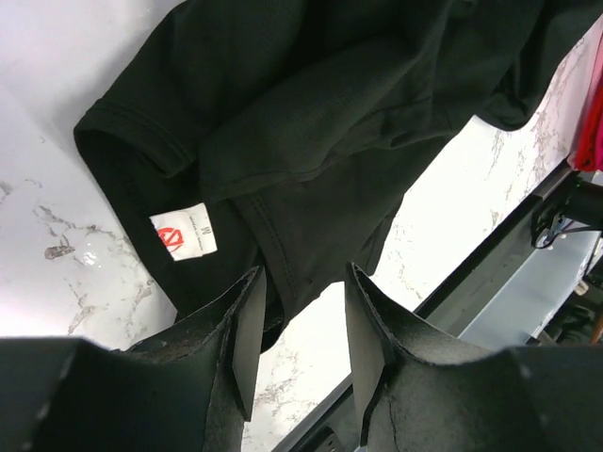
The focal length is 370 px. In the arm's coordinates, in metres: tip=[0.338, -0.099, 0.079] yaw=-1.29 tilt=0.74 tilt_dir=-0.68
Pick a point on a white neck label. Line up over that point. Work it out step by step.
White neck label: pixel (184, 233)
Where the gripper would land: (234, 220)
Offset right in the image ≈ -0.025 m
Offset up in the image ≈ -0.002 m
Image right, in the arm's axes = (cos(yaw), sin(yaw)) = (cos(-1.29), sin(-1.29)) = (0.277, -0.961)
Image up, in the arm's axes = (-sin(yaw), cos(yaw)) = (0.961, 0.277)
Move = offset right * image right + offset up * image up = -0.025 * (0.277, -0.961) + (-0.002) * (0.961, 0.277) = (-0.009, 0.023) m
Target = tip + move = (0.338, -0.099) + (-0.009, 0.023) = (0.329, -0.076) m
Distance to move = sqrt((-0.009)^2 + 0.023^2) = 0.025 m
Lined up already (within 0.02 m)? 0.025 >= 0.02, so no
